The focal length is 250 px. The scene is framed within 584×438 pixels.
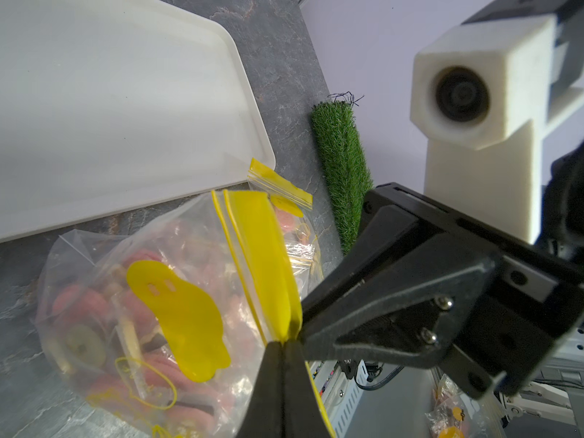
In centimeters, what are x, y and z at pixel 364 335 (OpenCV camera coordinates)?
(3.2, 4.8, 11.1)

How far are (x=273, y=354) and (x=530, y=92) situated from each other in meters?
0.115

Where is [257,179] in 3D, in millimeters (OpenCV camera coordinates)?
(-50, -51, 340)

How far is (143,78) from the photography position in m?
0.268

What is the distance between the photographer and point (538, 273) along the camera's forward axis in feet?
0.314

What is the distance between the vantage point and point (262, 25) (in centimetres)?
48.8

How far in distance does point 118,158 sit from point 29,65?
0.092m

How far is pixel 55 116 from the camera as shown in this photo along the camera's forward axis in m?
0.199

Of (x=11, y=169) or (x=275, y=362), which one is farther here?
(x=11, y=169)

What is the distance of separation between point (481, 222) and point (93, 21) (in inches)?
14.53

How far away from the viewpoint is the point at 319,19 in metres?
0.676

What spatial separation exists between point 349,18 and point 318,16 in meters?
0.089

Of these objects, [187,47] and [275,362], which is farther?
[187,47]

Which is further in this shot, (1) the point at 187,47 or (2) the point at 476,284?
(1) the point at 187,47

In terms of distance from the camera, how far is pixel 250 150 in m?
0.371

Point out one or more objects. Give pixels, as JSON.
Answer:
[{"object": "clear ziploc bag", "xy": [166, 243]}, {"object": "cookies", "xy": [86, 303]}]

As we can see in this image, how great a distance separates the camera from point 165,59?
294 mm

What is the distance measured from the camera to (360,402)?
455 millimetres
